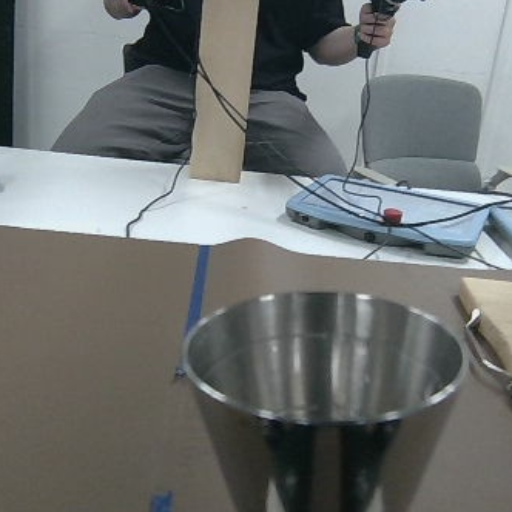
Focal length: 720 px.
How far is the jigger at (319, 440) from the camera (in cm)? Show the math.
Actual size: about 5.9 cm
Opposite edges: (212, 440), (437, 440)
Size in the image = 437 - 212 = 225 px
Distance from the camera = focal length * actual size / size in the image = 720 * 5.9 / 225 = 18.9 cm
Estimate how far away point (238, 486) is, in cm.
19.0
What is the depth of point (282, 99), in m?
1.57
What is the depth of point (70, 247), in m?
0.67
